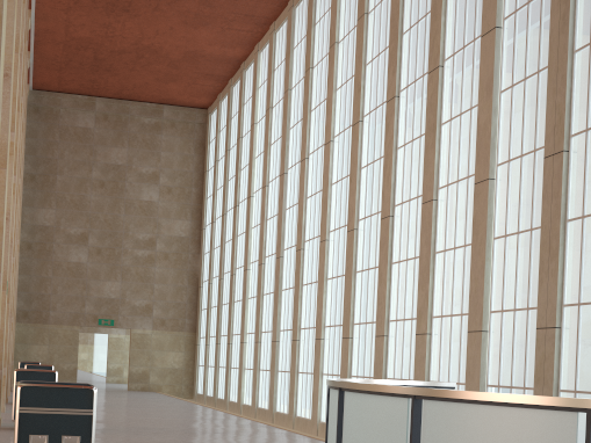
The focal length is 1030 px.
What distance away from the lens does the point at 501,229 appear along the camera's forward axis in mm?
23263

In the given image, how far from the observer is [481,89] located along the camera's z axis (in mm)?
24742

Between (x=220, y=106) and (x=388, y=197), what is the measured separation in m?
30.9

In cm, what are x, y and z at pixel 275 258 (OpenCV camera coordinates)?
(-84, 158, 4418)

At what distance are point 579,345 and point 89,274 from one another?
148 ft

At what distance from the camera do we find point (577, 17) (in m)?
20.9

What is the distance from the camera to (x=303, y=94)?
41.2 m

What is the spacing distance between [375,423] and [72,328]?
2000 inches

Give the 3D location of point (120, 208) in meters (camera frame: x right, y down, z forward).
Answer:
(-10.45, -0.75, 61.90)

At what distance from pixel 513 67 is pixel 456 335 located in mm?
6440

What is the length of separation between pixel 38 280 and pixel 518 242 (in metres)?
42.8

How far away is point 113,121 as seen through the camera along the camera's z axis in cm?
6245

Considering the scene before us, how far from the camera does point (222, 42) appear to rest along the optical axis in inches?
2002

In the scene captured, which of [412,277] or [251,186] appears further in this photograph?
[251,186]

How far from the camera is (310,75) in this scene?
40526 mm

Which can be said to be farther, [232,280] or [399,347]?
[232,280]

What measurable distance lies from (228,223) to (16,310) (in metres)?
14.2

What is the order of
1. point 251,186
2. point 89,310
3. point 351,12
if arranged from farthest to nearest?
1. point 89,310
2. point 251,186
3. point 351,12

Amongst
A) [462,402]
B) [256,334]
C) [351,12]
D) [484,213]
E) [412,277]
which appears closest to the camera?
[462,402]

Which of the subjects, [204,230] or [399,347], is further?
[204,230]

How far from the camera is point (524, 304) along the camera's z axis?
21.8 metres

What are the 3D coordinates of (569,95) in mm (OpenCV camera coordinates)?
(5419, -2461, 20758)

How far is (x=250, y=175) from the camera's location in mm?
50001
